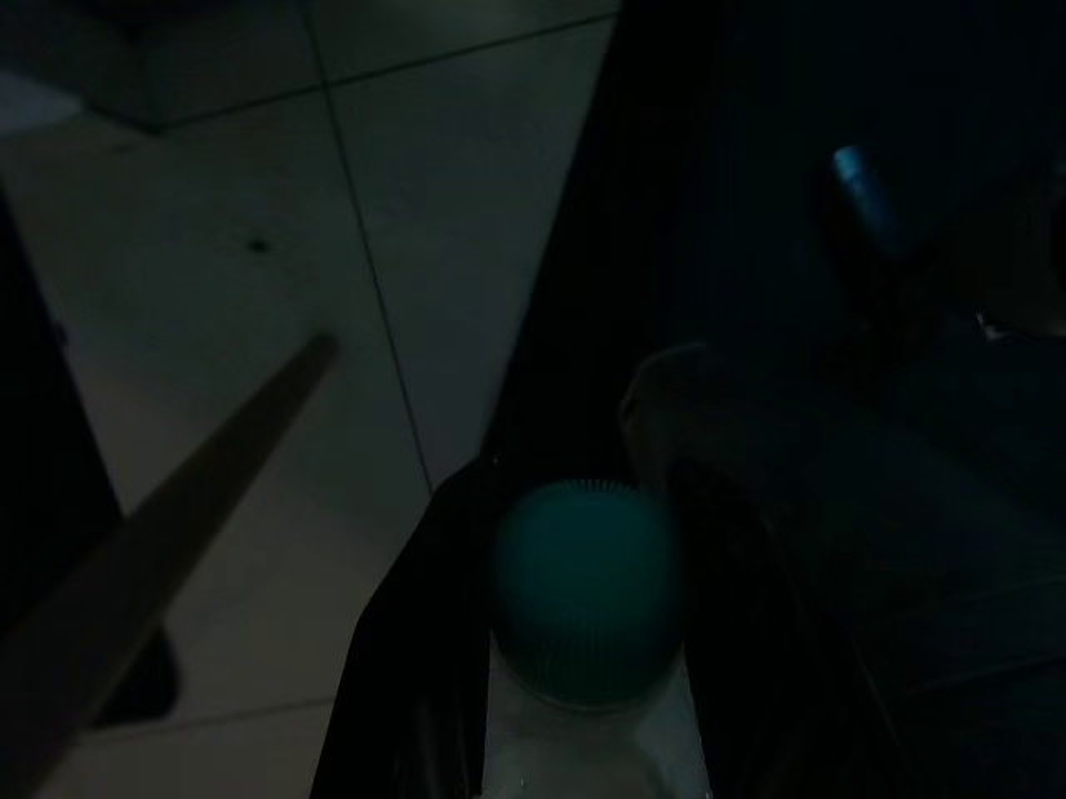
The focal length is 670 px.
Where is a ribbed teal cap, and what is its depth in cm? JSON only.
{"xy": [587, 556], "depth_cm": 8.4}
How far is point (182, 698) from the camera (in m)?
0.659
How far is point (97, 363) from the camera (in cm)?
59.4
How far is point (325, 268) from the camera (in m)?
0.578
